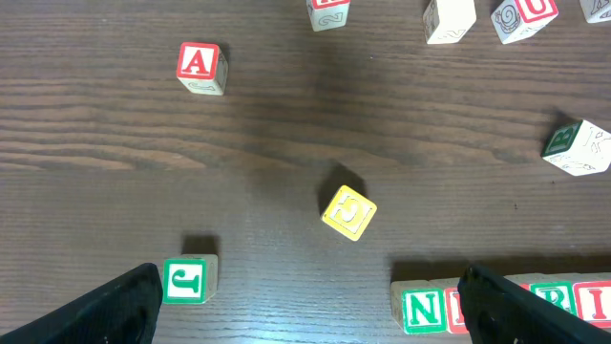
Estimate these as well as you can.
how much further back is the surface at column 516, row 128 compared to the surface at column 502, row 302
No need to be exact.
19 cm.

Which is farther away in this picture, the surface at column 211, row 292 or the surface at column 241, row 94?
The surface at column 241, row 94.

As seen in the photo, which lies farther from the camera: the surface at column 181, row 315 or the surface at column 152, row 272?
The surface at column 181, row 315.

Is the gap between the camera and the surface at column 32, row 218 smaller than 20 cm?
No.

